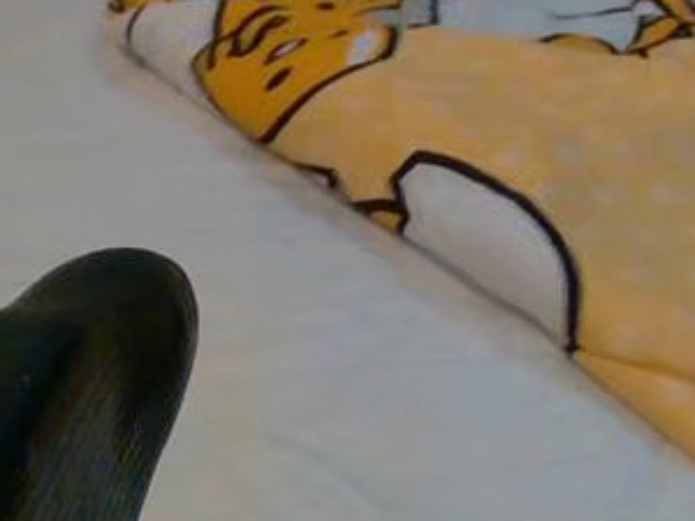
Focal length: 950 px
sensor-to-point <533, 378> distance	33.9 centimeters.
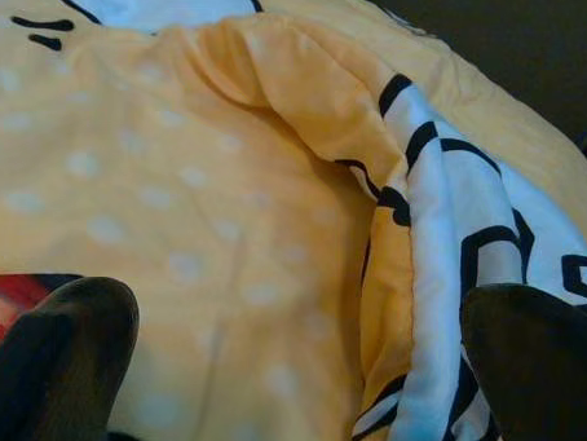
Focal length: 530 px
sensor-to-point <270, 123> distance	24.4 centimeters.
